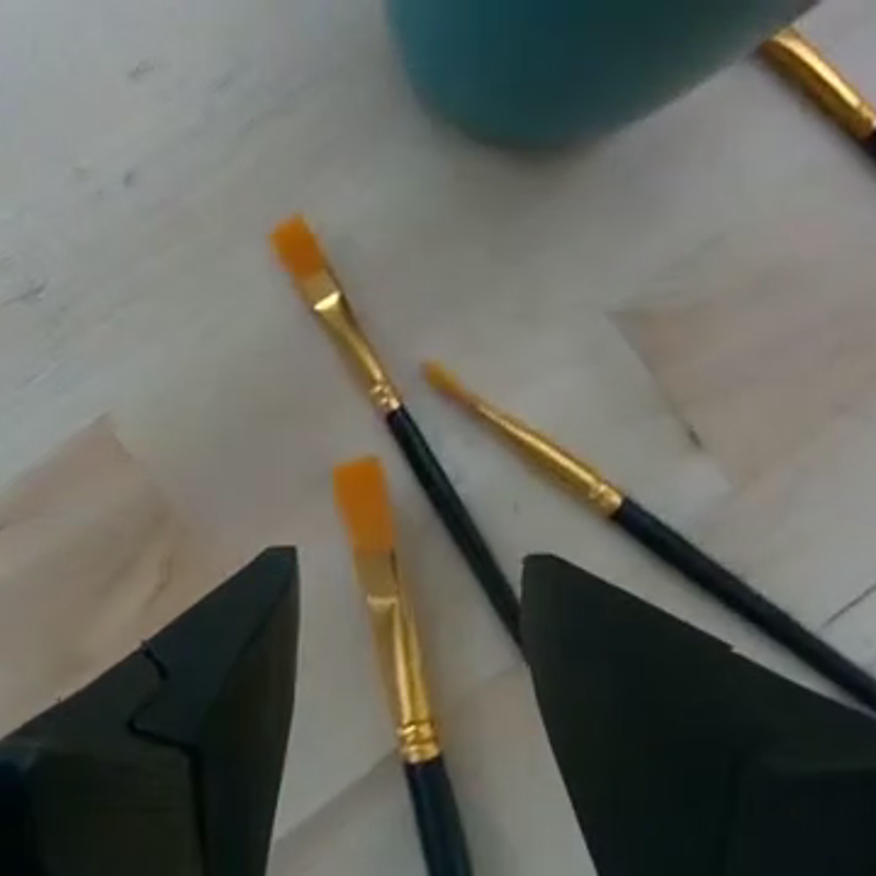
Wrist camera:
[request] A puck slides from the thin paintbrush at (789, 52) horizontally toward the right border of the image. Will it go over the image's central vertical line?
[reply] No.
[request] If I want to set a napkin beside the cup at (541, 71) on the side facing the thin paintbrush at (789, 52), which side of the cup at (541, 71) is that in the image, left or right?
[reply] Right.
